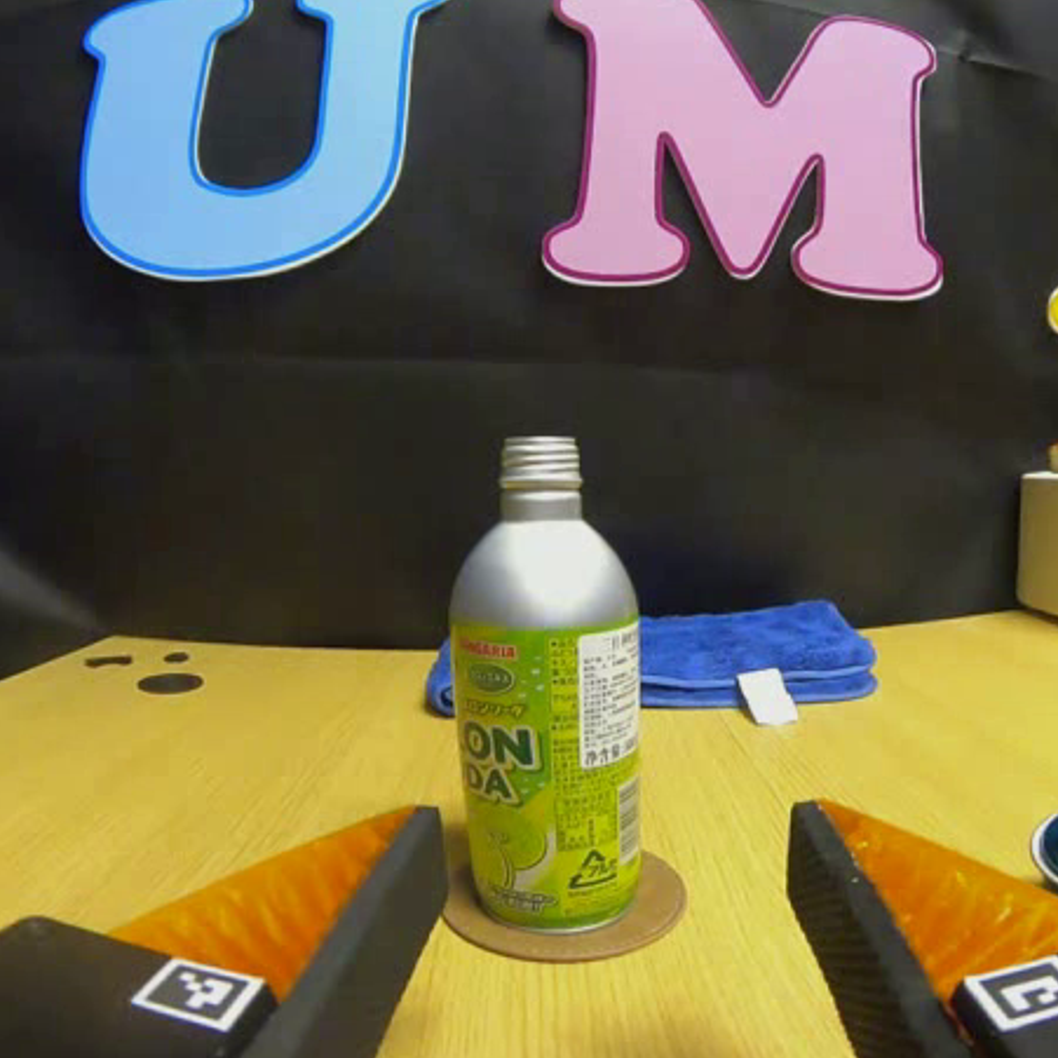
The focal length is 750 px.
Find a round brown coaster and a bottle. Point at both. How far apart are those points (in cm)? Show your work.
Round brown coaster: at (540, 946), depth ≈ 21.4 cm
Bottle: at (540, 589), depth ≈ 22.2 cm
Difference across the image ≈ 14.9 cm
Depth difference = 22.2 − 21.4 = 0.8 cm
Distance = √(difference across the image² + depth difference²) = √(14.9² + 0.8²) = 14.9 cm
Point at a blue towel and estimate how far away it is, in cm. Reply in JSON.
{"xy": [801, 641], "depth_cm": 53.7}
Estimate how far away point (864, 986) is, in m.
0.080
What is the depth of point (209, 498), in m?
0.574
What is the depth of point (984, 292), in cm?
67.0
